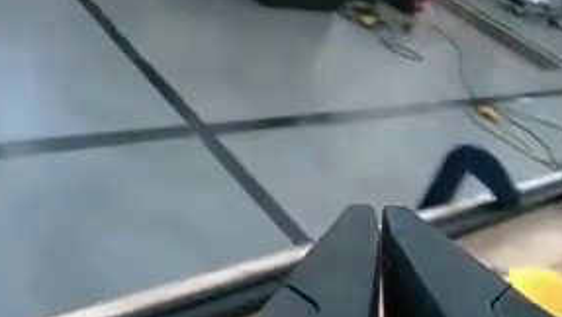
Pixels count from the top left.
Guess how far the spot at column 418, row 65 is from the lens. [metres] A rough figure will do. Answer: It's 3.67 m away.
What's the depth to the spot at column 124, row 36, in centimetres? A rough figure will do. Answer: It's 278 cm away.
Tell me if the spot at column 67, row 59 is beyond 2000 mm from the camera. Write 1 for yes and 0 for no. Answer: 1
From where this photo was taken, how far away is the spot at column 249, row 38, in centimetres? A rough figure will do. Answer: Depth: 321 cm.
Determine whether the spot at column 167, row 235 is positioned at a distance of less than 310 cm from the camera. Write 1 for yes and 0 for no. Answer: 1
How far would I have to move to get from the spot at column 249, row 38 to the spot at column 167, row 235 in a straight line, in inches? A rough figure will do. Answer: Looks like 64 in.
